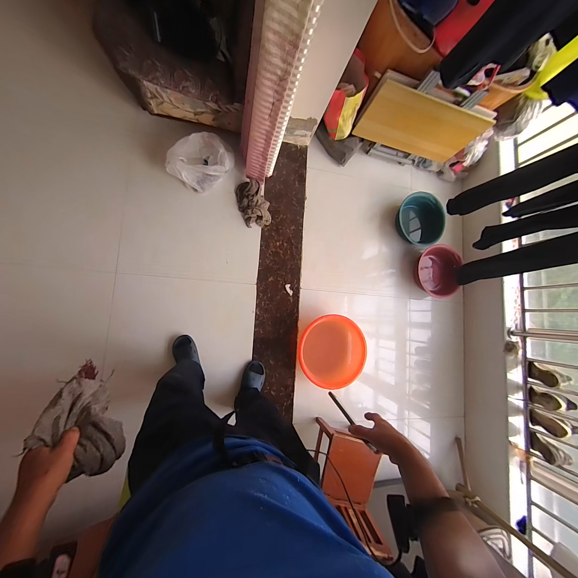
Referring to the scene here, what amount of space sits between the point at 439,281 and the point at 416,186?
705mm

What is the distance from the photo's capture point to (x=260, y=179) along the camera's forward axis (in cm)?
145.3

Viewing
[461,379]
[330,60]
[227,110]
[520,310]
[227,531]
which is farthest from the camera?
[461,379]

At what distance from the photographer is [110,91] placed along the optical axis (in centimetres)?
142.4

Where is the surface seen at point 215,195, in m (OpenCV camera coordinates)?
(-0.429, -0.543, 1.443)

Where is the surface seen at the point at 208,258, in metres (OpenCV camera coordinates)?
(-0.467, -0.175, 1.442)

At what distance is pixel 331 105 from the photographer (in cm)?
140.9

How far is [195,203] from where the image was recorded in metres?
1.42

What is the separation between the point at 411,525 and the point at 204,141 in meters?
1.69

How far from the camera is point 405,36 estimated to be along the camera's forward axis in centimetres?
108.2

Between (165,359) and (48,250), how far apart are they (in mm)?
929

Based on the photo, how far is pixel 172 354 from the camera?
1334mm

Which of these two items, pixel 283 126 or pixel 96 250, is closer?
pixel 283 126

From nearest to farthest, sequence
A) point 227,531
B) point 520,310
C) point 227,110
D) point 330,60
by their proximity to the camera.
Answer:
point 227,531 < point 330,60 < point 227,110 < point 520,310

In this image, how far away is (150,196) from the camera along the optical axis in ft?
4.46

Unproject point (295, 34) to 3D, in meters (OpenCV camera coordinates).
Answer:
(0.018, -0.742, 0.723)

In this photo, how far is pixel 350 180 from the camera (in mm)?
1896

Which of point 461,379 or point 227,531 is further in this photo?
point 461,379

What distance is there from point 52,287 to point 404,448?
74.57 inches

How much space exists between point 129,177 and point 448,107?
5.864 ft

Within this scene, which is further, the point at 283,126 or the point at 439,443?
the point at 439,443

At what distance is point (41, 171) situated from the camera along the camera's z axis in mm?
1379

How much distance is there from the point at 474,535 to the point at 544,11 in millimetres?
1922
